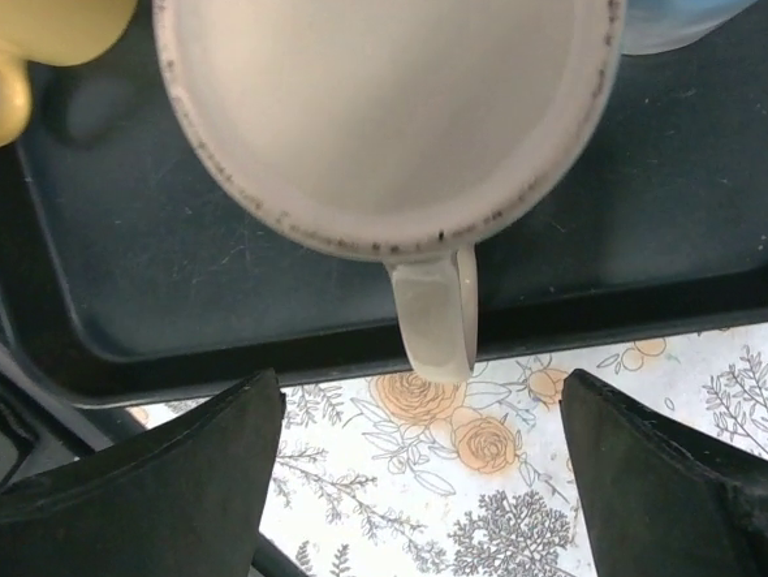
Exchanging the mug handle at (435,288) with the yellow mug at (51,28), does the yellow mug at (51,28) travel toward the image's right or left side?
right
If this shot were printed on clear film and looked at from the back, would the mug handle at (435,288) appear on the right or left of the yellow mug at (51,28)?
left
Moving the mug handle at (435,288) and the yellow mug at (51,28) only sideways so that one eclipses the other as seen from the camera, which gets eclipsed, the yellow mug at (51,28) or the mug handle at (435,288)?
the yellow mug
